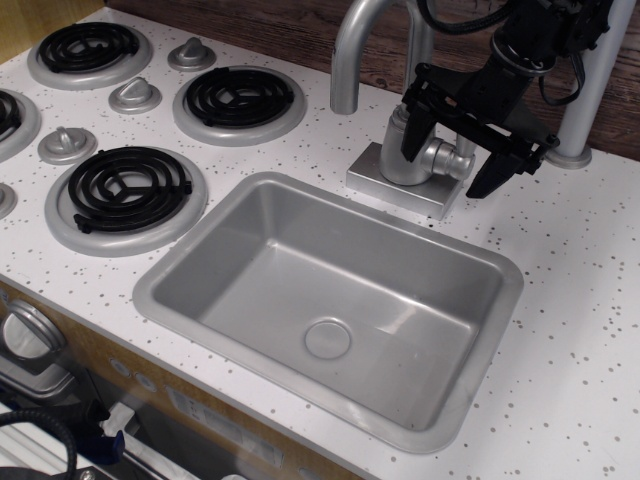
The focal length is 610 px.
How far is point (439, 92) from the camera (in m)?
0.401
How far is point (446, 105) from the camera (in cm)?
40.7
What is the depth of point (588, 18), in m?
0.318
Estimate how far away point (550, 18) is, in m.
0.324
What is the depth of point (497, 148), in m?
0.403
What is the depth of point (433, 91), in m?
0.400
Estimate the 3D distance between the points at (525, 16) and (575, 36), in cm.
2.9
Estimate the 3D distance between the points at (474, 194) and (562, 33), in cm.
12.6
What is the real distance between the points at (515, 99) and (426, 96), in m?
0.059
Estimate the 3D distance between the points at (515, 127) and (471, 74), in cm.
4.9
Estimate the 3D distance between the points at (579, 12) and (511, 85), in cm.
5.9
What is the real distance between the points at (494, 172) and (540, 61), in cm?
8.2
